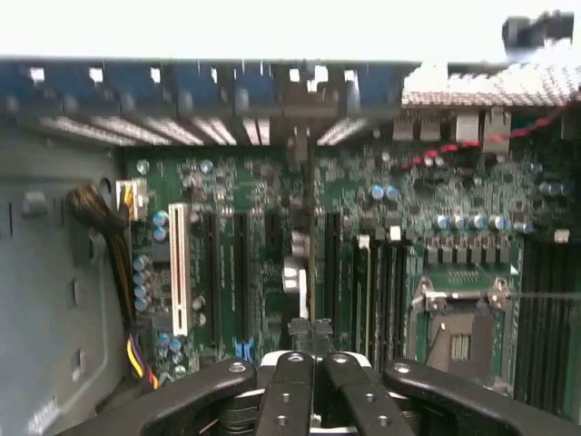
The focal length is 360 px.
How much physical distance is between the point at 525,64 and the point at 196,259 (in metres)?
0.205

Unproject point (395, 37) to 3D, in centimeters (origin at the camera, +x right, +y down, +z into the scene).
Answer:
(2.7, -4.7, 9.0)

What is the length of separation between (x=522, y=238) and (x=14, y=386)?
0.998 ft

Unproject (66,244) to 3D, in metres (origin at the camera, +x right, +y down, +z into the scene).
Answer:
(-0.113, 0.011, 0.179)

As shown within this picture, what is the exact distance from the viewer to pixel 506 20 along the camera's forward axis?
3.59 inches

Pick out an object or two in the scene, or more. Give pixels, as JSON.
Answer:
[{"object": "gpu", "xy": [309, 262]}]

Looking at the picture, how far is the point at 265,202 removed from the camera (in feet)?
0.794

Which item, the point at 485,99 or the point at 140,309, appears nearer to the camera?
the point at 485,99

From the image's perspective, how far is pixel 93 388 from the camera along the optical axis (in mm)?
203

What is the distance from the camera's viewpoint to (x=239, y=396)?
0.307ft

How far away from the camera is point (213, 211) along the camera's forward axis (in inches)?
9.46

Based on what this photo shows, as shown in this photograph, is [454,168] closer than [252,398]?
No

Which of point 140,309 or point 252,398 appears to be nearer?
point 252,398

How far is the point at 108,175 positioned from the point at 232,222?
3.28 inches

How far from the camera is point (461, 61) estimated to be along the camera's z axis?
9.2 centimetres

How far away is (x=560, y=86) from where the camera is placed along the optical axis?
165 mm

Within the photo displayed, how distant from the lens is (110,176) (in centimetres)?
22.5

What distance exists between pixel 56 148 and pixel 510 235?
28.6 cm
